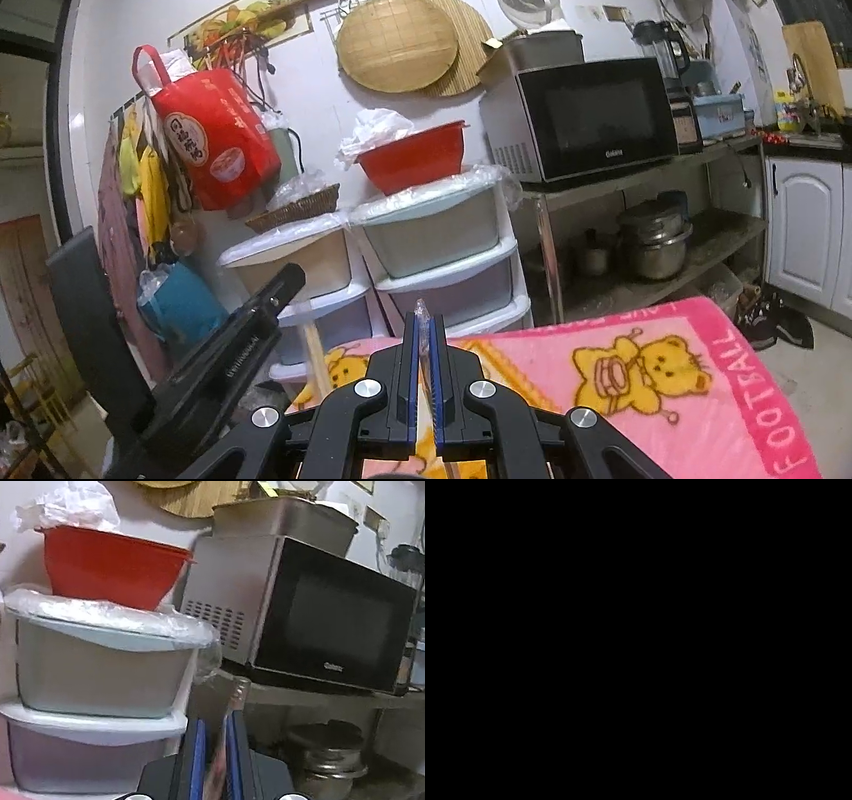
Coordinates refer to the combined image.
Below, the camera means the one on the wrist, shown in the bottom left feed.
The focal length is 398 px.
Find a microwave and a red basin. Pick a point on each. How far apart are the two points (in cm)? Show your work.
Microwave: pixel (334, 619), depth ≈ 78.3 cm
Red basin: pixel (109, 567), depth ≈ 61.6 cm
Offset across the image ≈ 42.1 cm
Depth offset = 78.3 - 61.6 = 16.7 cm
Distance = √(offset across the image² + depth offset²) = √(42.1² + 16.7²) = 45.3 cm
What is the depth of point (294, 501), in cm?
75.5
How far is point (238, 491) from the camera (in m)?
1.037
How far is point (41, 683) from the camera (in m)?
0.565
